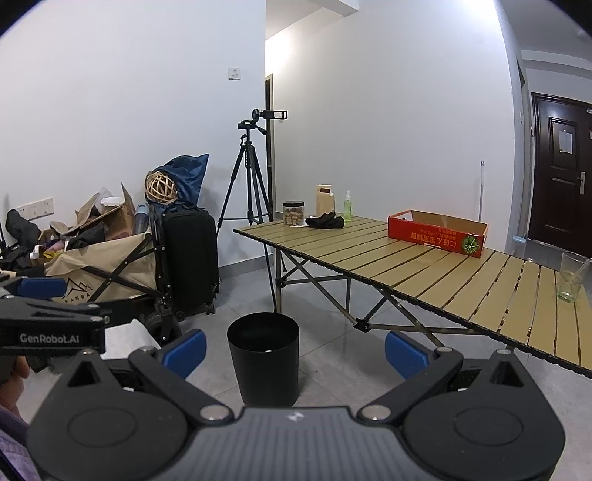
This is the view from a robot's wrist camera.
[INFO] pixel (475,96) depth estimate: 1.38 meters
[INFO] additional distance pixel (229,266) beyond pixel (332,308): 0.39 meters
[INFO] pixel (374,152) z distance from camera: 2.25 meters
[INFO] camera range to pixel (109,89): 1.01 meters
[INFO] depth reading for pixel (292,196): 3.38 meters
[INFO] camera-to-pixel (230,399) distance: 0.86 meters
